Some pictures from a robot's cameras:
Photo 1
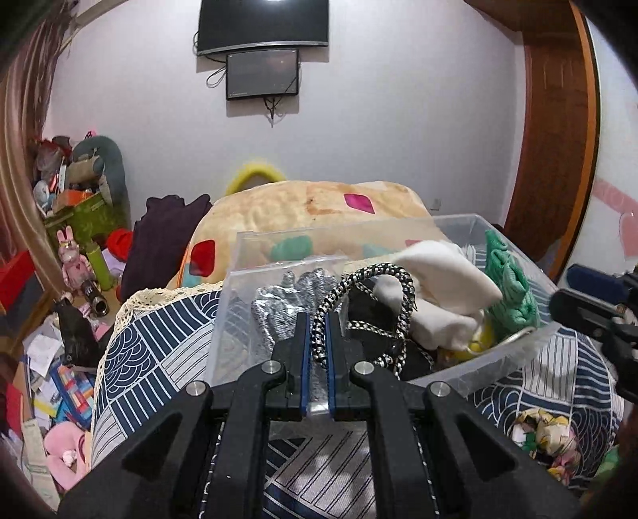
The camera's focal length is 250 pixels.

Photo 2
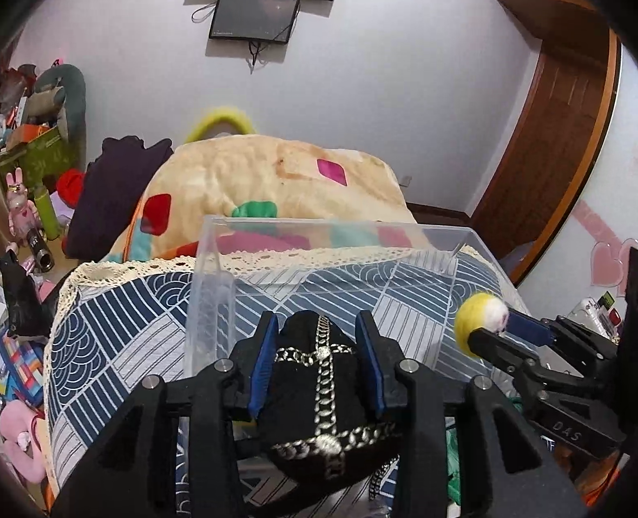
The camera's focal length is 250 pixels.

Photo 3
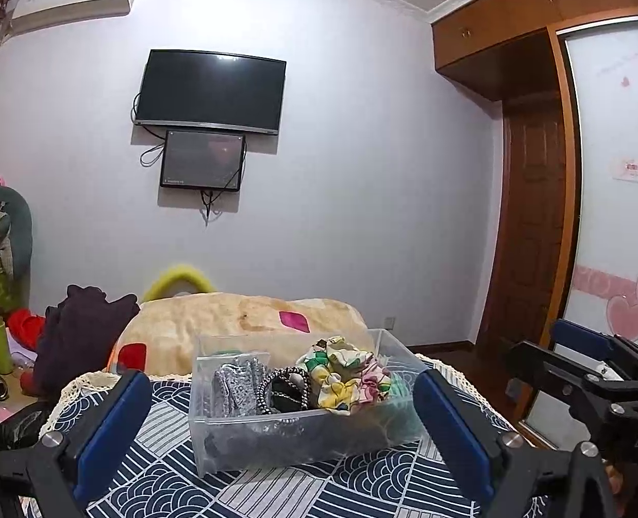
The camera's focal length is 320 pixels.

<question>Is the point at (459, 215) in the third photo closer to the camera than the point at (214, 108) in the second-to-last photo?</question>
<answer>no</answer>
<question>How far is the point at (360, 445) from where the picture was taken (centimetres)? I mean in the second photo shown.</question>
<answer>7.1 cm</answer>
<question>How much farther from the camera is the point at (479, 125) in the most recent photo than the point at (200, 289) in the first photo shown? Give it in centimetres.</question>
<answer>180.7 cm</answer>
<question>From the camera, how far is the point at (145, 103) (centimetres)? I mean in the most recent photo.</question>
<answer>125.5 cm</answer>
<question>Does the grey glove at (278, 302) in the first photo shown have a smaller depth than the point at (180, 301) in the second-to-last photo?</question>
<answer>yes</answer>
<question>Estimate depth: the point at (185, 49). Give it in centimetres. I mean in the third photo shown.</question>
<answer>131.6 cm</answer>
